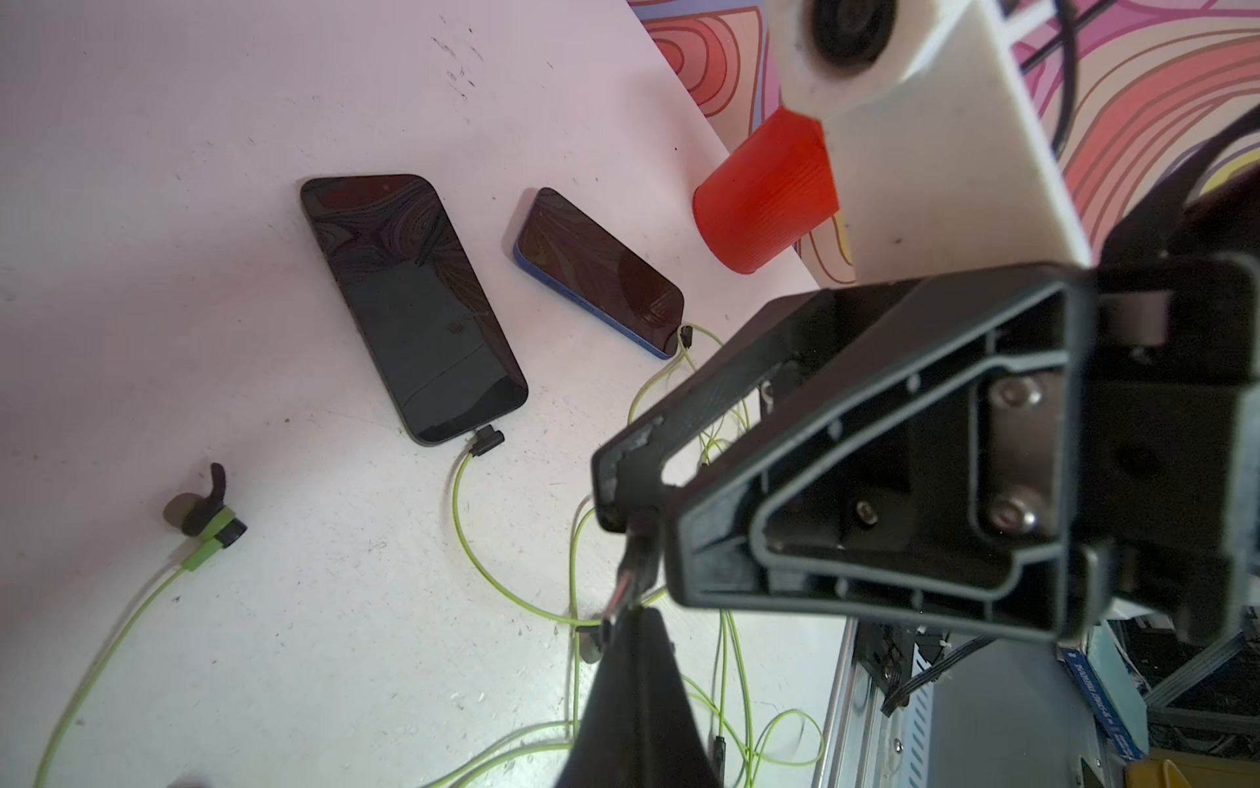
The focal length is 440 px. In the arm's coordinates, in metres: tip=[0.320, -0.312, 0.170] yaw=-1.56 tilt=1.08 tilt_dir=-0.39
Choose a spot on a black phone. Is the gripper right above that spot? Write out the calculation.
Black phone: at (413, 293)
Spot straight below the gripper: (439, 635)
Offset right in the image ≈ -0.047 m
Offset up in the image ≈ 0.159 m
Image right, in the arm's axes = (cos(yaw), sin(yaw)) = (cos(-1.56), sin(-1.56)) = (0.011, -1.000)
Image up, in the arm's axes = (-sin(yaw), cos(yaw)) = (1.000, 0.011)
Move = offset right * image right + offset up * image up = -0.047 * (0.011, -1.000) + 0.159 * (1.000, 0.011) = (0.158, 0.049) m
New position = tip + move = (0.320, -0.312) + (0.158, 0.049) = (0.478, -0.263) m
Distance to move = sqrt(0.158^2 + 0.049^2) = 0.165 m
Lined up (within 0.02 m)? 0.165 >= 0.02, so no
